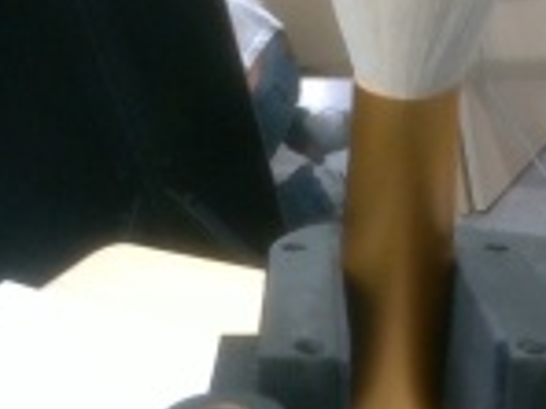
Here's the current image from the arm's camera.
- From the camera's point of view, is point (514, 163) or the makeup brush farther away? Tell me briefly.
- point (514, 163)
